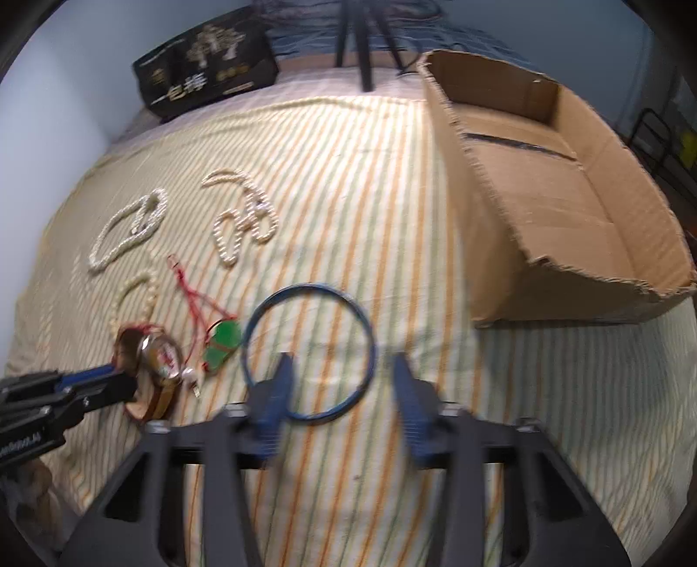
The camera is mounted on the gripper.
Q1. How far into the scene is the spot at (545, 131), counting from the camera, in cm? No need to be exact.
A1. It's 19 cm away.

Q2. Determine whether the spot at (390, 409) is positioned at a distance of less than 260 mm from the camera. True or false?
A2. True.

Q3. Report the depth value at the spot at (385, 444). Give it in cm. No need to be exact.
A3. Roughly 10 cm from the viewpoint.

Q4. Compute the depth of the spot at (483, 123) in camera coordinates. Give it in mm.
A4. Roughly 191 mm.

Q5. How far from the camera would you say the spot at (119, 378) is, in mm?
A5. Close to 110 mm.

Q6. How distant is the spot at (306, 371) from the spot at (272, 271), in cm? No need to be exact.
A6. About 6 cm, straight-line.

